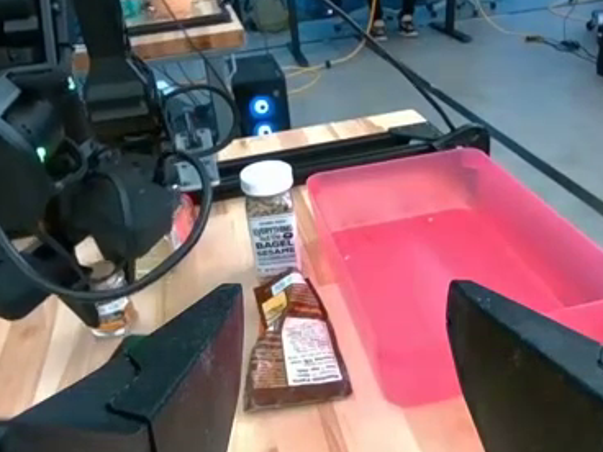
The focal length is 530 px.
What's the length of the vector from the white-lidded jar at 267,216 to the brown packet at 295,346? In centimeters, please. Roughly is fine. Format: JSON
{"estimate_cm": 12}

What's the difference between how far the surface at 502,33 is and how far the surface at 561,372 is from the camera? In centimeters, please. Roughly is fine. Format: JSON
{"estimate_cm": 493}

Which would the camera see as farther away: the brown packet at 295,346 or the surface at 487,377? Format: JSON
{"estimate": "brown packet at 295,346"}

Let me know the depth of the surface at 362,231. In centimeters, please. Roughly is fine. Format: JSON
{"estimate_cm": 59}

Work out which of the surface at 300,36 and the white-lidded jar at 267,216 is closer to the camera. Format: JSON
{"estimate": "white-lidded jar at 267,216"}

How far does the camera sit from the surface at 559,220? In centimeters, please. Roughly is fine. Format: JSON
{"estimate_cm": 45}

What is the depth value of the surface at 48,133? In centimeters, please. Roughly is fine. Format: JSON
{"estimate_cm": 30}

